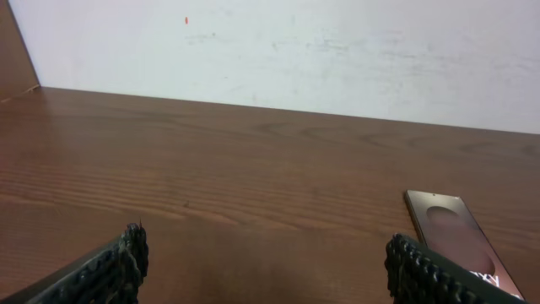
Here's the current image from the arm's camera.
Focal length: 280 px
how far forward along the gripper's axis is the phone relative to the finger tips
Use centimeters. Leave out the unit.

18.6

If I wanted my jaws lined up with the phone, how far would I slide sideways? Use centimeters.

21.3 to the right

